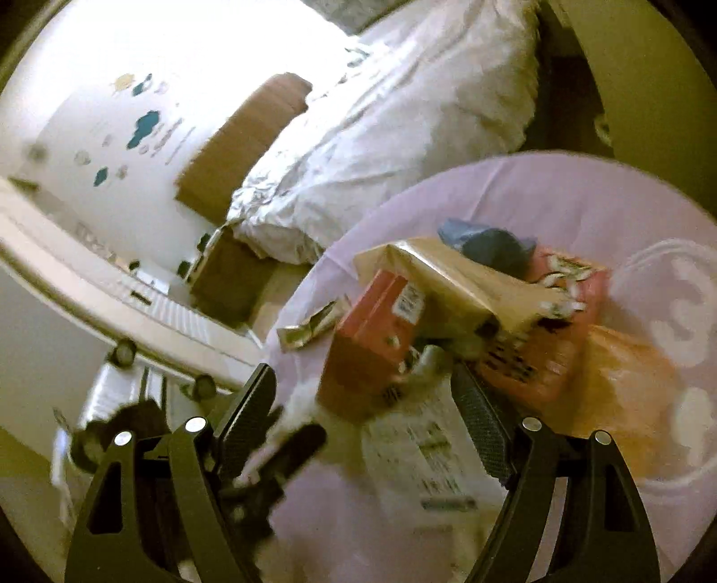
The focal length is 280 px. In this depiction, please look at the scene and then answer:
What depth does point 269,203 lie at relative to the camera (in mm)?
1394

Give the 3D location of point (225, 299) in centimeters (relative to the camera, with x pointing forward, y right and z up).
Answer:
(185.8, -98.1, -0.5)

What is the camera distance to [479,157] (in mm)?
448

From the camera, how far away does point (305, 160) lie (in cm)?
118.3

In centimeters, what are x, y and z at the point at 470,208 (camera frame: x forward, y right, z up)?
(24.5, 10.7, 8.8)

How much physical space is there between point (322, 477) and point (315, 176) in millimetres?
978

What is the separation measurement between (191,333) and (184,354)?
0.936 ft

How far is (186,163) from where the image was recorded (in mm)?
1790

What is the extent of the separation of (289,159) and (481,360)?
67.77 inches

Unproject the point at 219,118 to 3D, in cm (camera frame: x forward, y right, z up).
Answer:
(183.2, -124.5, 159.9)

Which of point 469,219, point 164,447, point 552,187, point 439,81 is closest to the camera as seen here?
point 164,447

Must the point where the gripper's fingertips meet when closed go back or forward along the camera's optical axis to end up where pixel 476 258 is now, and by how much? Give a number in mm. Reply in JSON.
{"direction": "forward", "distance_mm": 35}

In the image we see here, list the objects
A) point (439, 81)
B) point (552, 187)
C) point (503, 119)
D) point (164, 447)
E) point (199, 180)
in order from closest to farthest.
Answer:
point (164, 447) < point (552, 187) < point (503, 119) < point (439, 81) < point (199, 180)

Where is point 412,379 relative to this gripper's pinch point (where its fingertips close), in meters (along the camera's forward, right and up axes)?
(0.080, 0.040, -0.027)

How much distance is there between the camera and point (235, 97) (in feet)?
6.01

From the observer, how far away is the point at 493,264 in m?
0.16

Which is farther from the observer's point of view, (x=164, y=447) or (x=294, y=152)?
(x=294, y=152)

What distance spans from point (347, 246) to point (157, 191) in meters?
2.29

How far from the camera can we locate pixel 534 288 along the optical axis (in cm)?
13.7

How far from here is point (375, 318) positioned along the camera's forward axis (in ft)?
0.47

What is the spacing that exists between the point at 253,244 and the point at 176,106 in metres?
1.57

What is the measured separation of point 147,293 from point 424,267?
155.2 cm

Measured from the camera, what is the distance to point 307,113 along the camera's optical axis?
6.167 feet

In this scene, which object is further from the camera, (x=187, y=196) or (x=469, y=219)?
(x=187, y=196)

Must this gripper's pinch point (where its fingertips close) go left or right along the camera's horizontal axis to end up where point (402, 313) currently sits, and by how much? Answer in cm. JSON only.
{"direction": "right", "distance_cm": 2.2}

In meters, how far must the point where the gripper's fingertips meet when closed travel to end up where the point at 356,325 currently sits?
0.03

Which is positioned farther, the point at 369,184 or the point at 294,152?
the point at 294,152
